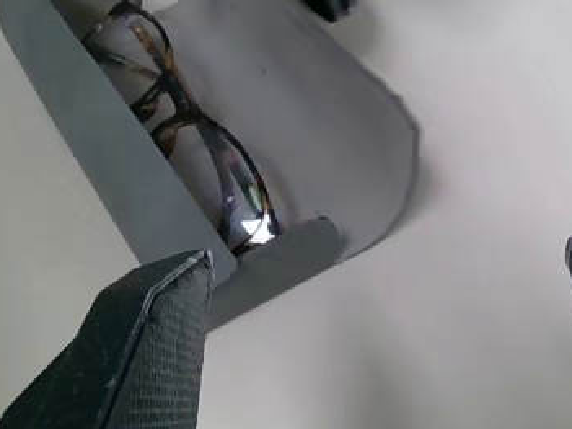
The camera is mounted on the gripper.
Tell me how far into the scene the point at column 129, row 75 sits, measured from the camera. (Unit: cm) 23.9 cm
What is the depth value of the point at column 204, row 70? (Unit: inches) 10.7 in
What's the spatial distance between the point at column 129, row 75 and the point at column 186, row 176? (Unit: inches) 1.9 in
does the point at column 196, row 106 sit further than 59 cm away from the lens no
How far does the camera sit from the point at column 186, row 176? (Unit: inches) 8.7 in
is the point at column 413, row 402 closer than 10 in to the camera yes
